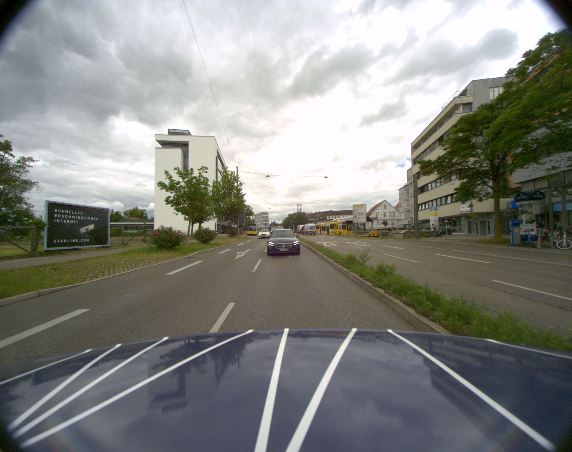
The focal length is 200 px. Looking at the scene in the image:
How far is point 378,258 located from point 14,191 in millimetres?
45014

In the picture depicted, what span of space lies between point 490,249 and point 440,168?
28.7 feet

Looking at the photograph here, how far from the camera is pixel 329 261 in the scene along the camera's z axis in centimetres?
861

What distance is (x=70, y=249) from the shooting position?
12.5m

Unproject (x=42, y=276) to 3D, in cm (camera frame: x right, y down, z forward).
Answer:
(-895, 176, 733)

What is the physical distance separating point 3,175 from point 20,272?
113 ft

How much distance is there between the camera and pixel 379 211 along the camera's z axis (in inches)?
2807

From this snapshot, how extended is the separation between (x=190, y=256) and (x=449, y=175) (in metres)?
25.5

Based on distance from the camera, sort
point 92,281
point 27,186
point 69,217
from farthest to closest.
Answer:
point 27,186 > point 69,217 > point 92,281

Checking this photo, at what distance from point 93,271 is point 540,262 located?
66.8 ft

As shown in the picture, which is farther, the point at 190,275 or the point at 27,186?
the point at 27,186

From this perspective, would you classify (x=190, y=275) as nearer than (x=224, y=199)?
Yes

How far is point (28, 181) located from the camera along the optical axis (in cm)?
2965

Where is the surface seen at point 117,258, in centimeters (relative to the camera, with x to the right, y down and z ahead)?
(-964, 171, 1138)

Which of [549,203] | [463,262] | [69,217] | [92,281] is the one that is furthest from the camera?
[549,203]

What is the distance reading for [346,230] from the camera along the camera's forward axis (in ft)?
151

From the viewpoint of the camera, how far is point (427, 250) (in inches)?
575

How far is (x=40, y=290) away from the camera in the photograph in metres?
5.62

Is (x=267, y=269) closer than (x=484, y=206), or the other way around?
(x=267, y=269)

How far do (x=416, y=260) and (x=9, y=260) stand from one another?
20.0 meters

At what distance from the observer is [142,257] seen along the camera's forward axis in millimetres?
11462

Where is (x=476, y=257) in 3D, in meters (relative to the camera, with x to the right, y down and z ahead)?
(10.58, 1.61, 11.21)

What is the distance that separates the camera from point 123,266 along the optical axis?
9.17 metres
